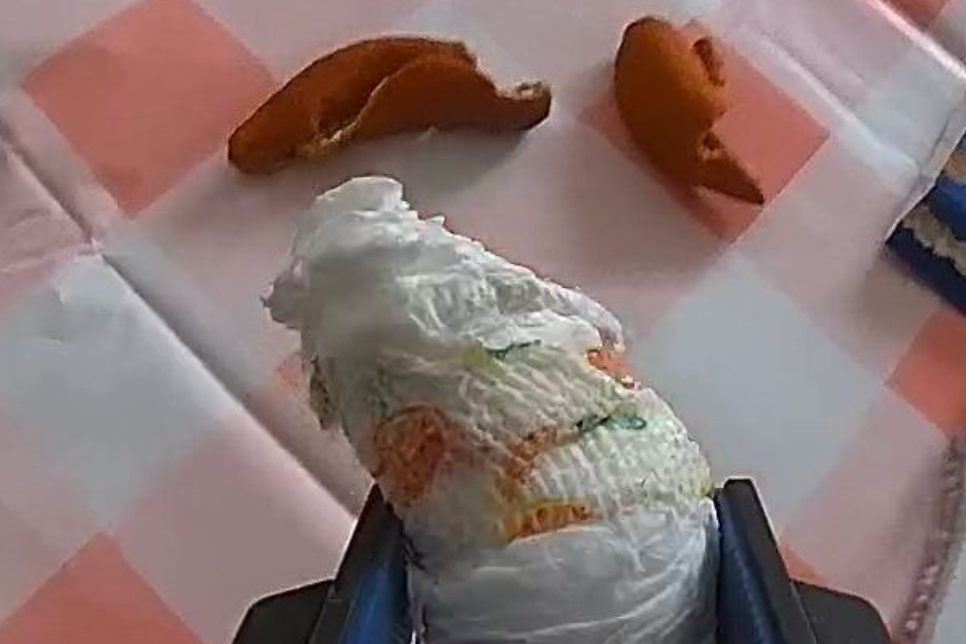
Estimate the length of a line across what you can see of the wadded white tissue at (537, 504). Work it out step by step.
True span ≈ 3.5 cm
Opposite edges: (413, 561), (692, 435)
Span in the image = sqrt((692 - 413)^2 + (561 - 435)^2) = 306 px
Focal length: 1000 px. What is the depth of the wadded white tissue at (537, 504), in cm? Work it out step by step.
Depth = focal length * true span / span in the image = 1000 * 3.5 / 306 = 11.4 cm
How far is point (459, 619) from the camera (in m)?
0.10
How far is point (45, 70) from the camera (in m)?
0.25
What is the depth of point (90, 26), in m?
0.26
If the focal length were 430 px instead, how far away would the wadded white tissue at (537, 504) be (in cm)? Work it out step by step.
Depth = focal length * true span / span in the image = 430 * 3.5 / 306 = 4.9 cm
